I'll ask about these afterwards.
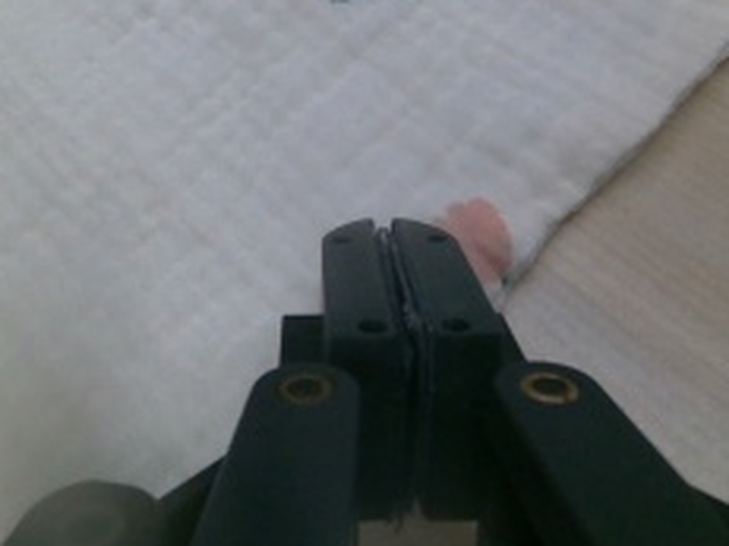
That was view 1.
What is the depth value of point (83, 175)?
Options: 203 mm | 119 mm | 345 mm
119 mm
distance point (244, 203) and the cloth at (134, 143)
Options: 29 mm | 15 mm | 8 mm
29 mm
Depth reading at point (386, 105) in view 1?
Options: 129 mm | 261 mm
129 mm
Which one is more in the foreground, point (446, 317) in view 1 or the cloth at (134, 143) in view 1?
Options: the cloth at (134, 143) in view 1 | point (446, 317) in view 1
point (446, 317) in view 1
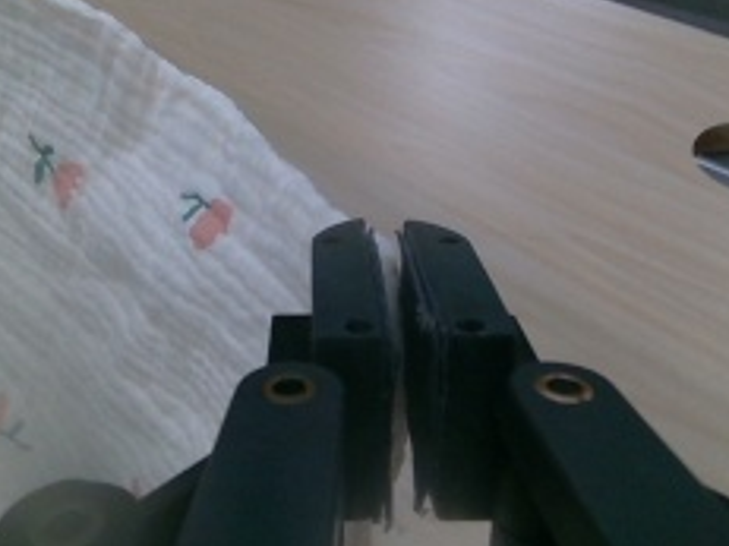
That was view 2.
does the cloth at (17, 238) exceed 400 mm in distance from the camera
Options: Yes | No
No
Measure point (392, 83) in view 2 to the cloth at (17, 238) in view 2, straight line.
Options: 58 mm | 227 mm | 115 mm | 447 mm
227 mm
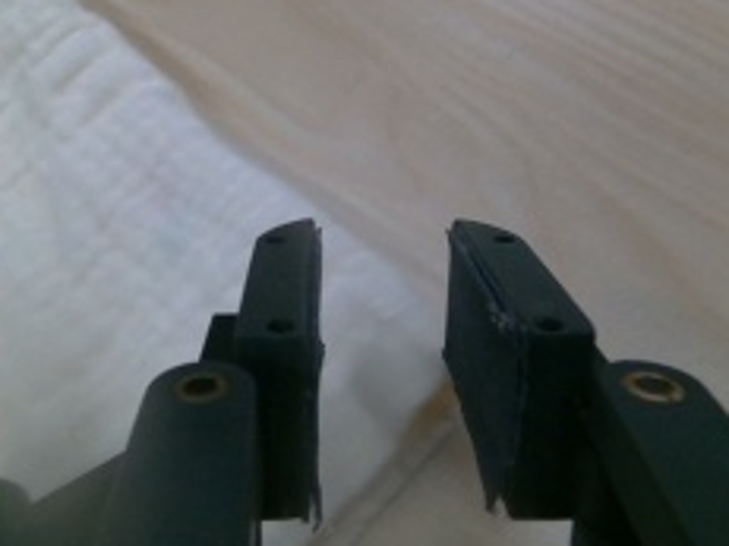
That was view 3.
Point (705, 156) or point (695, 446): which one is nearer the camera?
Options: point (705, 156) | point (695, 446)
point (695, 446)
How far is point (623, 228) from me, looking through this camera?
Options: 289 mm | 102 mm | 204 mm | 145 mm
145 mm
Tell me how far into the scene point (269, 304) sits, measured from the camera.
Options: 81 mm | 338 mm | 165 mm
81 mm
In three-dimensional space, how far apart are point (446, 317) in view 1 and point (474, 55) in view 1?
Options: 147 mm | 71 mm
71 mm
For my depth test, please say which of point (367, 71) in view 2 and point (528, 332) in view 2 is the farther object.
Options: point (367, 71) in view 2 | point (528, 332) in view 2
point (367, 71) in view 2
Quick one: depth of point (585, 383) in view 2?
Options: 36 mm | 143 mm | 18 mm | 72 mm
72 mm
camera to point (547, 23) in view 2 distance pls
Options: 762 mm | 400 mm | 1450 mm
400 mm
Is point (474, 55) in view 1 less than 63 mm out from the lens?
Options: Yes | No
No
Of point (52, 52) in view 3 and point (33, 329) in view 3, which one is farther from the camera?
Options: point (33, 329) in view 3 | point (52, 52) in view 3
point (52, 52) in view 3
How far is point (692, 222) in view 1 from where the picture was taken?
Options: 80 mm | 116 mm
116 mm
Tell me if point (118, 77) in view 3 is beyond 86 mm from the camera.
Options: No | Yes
Yes
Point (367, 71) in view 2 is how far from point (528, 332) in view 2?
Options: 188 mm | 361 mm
188 mm
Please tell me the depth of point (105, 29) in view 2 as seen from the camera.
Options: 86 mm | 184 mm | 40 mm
184 mm
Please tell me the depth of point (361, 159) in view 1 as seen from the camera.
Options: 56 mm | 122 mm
122 mm
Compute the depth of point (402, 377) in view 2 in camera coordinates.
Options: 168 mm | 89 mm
89 mm
